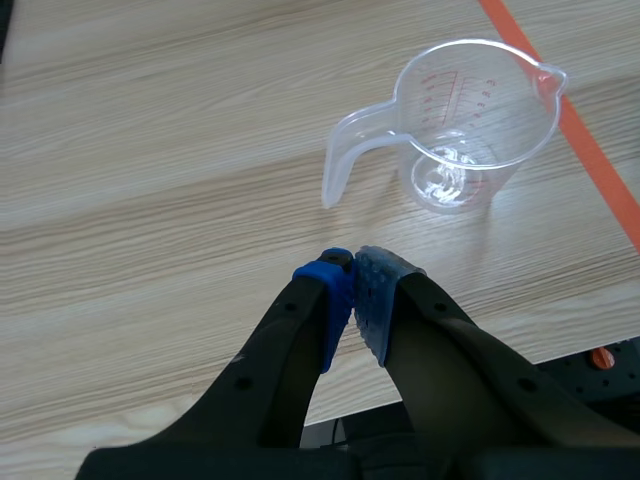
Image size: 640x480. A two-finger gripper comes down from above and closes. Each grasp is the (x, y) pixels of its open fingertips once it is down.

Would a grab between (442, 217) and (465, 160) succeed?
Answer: Yes

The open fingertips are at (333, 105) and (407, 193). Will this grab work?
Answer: No

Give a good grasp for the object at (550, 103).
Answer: [[373, 99], [438, 137]]

